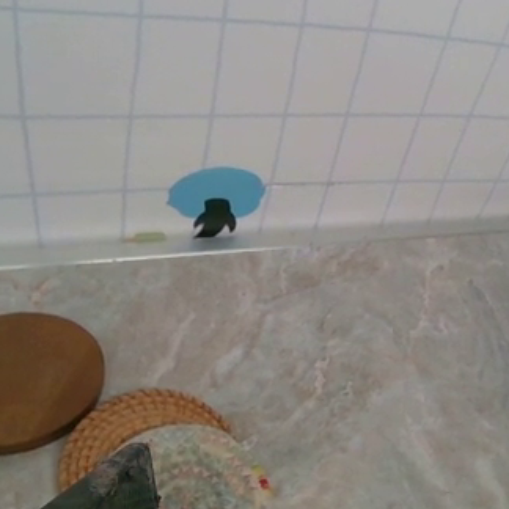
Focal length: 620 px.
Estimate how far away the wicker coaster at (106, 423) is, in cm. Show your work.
Actual size ≈ 9.2 cm
Edges: (62, 452), (205, 402)
Apparent size = √((205 - 62)² + (452 - 402)²) = 151 px
Depth = focal length × actual size / apparent size = 620 × 9.2 / 151 = 37.8 cm
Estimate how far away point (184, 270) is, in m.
0.53
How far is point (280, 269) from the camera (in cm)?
55.6
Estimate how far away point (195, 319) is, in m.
0.49
